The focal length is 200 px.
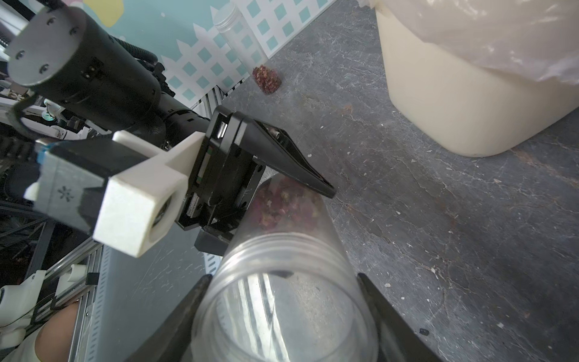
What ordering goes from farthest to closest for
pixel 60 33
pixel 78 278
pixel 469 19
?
1. pixel 78 278
2. pixel 60 33
3. pixel 469 19

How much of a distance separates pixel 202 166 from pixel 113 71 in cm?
8.0

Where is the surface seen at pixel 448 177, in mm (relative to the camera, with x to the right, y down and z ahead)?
(217, 3, 267)

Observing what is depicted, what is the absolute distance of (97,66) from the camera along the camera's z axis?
0.127 metres

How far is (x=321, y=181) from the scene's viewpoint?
0.493 ft

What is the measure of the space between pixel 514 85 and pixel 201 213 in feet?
0.859

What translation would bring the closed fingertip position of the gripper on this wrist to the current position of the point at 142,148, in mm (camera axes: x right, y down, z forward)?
(-73, -63, 8)

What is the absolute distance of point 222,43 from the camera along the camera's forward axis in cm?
58.0

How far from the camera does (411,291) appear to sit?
242 mm

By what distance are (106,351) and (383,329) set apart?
636mm

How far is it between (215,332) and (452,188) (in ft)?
1.018

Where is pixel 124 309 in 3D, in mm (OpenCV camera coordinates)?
(-367, 285, 462)

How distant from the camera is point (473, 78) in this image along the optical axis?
0.537 ft

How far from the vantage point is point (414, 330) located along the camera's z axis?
229mm

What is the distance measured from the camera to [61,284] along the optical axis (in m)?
0.606

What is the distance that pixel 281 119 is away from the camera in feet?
1.500

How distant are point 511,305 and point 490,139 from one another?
15.8cm

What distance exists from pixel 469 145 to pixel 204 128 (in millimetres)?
290

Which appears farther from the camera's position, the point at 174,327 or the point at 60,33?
the point at 60,33

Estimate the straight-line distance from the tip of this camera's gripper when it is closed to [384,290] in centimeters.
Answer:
22.0

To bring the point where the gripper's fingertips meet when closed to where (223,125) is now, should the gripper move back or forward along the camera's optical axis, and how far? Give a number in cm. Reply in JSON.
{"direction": "forward", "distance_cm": 5.9}

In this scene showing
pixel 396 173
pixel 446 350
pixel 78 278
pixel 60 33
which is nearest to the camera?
pixel 60 33

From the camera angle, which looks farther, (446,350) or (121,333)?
(121,333)

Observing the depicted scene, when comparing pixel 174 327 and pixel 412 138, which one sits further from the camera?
pixel 412 138

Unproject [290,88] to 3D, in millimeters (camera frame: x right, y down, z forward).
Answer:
(13, -193, 482)

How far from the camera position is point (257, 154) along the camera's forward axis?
0.469ft

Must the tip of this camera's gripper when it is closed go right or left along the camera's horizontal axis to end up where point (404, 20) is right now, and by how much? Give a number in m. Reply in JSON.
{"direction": "right", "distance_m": 0.078}
